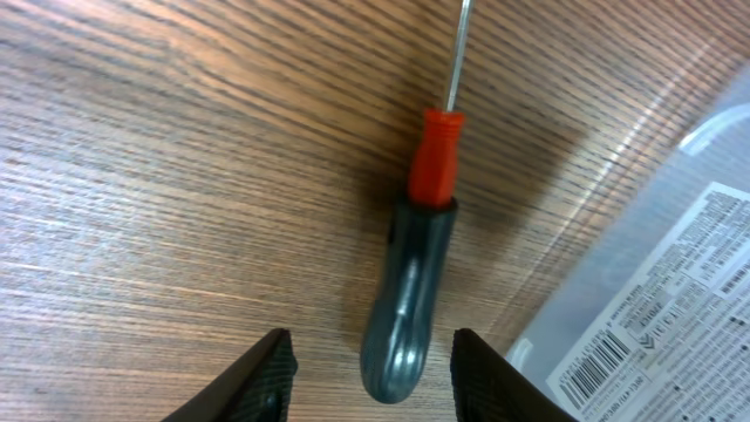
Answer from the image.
- Tell the distance of the fingers tips to the screwdriver seen at 400,324. (Unit: centimeters) Round it. Return JSON.
- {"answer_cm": 2}
